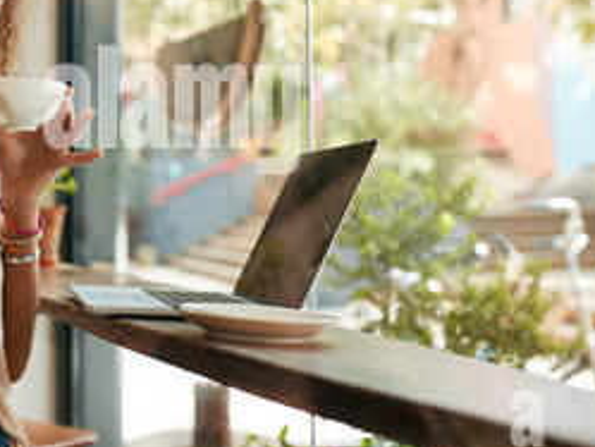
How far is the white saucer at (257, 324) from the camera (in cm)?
93.6
